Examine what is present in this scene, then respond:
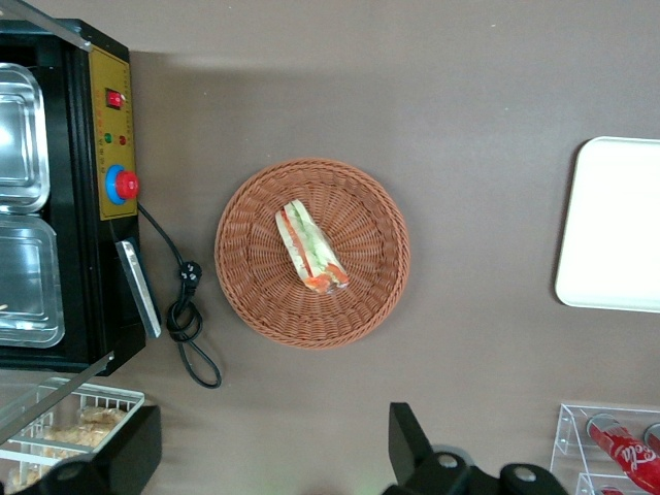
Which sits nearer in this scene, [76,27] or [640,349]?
[76,27]

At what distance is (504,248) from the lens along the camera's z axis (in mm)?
638

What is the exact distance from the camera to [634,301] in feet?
2.10

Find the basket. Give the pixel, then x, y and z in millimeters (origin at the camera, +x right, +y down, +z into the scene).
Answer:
[249,299], at (-133, 75, 636)

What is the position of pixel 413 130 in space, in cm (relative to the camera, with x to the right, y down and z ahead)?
(12.3, -18.8, 61.3)

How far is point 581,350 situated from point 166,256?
70.8 centimetres

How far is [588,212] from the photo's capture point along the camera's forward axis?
24.39 inches

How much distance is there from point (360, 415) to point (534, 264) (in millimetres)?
388

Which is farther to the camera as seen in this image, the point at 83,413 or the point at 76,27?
the point at 83,413

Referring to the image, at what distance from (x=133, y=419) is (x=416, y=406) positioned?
0.64 metres

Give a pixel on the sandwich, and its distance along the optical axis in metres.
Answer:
(309, 245), 0.555 metres

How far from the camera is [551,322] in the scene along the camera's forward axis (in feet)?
2.15

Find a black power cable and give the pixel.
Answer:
(187, 320)

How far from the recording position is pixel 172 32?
0.61 meters

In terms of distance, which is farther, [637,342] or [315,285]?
[637,342]

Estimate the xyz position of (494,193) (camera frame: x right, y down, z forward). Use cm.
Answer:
(25.3, -9.3, 62.4)

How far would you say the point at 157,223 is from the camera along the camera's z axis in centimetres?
65.7

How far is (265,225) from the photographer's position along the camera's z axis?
64.0 centimetres

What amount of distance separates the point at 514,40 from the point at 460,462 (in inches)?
25.56

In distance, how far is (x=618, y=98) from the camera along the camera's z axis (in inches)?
23.25
